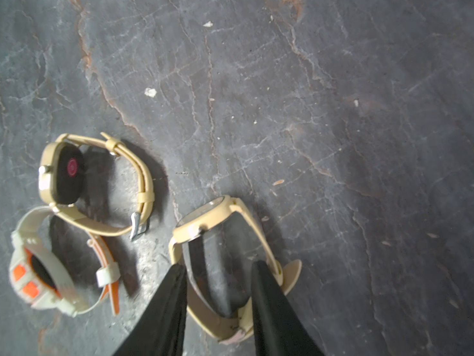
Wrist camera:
Relative to where the gripper currently aims, the tan watch at 62,165 lies 3.4 inches to the left and 1.2 inches up.
From where the picture was taken, the tan watch at 62,165 is about 4.7 inches away.
